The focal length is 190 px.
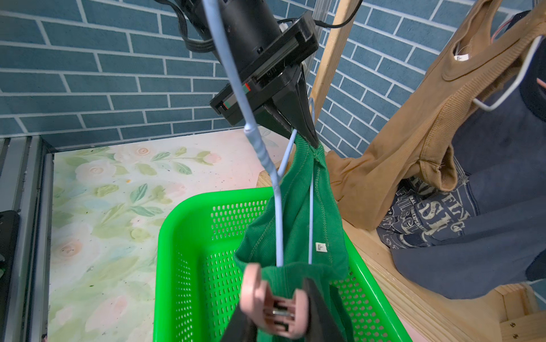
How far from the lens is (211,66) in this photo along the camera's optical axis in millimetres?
535

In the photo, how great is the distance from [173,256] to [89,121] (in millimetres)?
447

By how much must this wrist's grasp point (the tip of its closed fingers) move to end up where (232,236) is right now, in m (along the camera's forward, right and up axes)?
(0.247, -0.077, -0.047)

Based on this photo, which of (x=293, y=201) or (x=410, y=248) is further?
(x=410, y=248)

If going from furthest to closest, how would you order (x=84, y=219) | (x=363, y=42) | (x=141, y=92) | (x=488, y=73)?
(x=363, y=42), (x=141, y=92), (x=84, y=219), (x=488, y=73)

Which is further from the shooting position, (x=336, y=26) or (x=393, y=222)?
(x=393, y=222)

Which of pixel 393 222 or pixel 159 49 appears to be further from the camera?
pixel 159 49

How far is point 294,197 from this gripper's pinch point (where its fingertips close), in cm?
12.5

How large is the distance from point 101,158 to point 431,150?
2.033 ft

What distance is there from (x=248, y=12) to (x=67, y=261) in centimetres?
39.3

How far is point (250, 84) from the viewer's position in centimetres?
15.5

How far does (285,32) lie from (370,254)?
1.414 feet

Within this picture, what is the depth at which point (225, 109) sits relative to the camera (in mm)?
173

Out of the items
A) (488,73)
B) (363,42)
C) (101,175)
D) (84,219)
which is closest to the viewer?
(488,73)

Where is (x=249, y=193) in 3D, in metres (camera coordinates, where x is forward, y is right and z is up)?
(0.321, -0.043, -0.026)

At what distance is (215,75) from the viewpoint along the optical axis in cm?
55.9

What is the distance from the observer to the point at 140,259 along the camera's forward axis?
306 millimetres

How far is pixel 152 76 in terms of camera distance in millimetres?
474

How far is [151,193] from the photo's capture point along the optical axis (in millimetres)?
394

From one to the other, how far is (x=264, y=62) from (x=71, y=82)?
501 mm

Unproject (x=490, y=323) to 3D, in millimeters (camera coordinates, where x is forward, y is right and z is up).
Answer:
(372, 419, -266)

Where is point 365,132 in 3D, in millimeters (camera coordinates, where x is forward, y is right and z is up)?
(602, 282, 130)

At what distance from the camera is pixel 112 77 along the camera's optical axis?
0.433 m

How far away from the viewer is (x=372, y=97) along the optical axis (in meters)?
0.558

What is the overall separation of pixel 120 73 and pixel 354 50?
2.016 ft

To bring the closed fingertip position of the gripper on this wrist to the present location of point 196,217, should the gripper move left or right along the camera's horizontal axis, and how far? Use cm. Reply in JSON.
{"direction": "left", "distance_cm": 12.1}

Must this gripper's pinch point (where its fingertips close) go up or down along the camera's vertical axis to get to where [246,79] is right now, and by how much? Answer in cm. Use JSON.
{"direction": "up", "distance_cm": 12.4}
